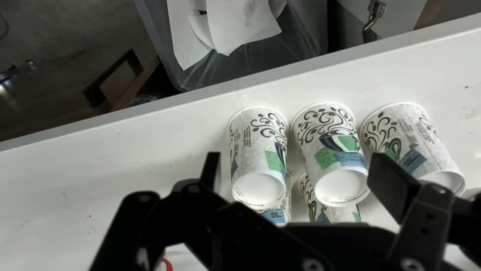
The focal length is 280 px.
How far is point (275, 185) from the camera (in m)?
0.30
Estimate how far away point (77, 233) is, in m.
0.55
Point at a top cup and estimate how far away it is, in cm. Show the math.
Location: (257, 126)
Edges: (230, 158), (285, 158)
Span in pixels = 285 - 230 = 55 px
Actual span ≈ 6.5 cm
Depth = focal length · actual span / span in pixels = 280 · 6.5 / 55 = 33.1 cm
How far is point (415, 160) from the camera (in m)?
0.29
